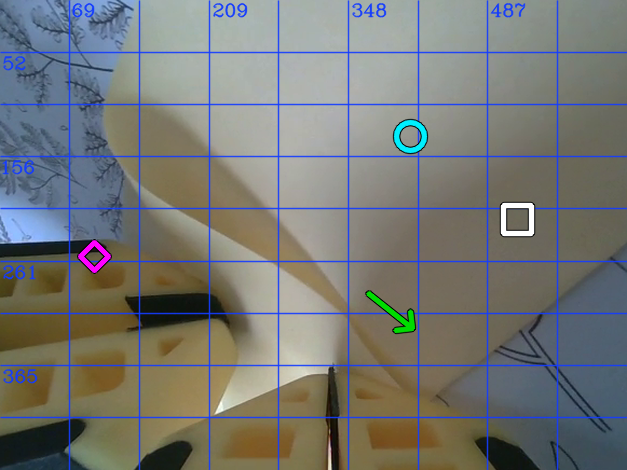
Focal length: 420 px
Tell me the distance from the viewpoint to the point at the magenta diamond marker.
around 4.5 inches
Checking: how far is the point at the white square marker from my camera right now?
around 2.4 inches
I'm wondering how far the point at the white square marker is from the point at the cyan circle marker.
around 0.8 inches
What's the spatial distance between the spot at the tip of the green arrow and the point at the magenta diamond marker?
around 3.4 inches
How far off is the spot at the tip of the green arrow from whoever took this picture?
around 3.1 inches
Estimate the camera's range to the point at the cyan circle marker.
around 2.6 inches
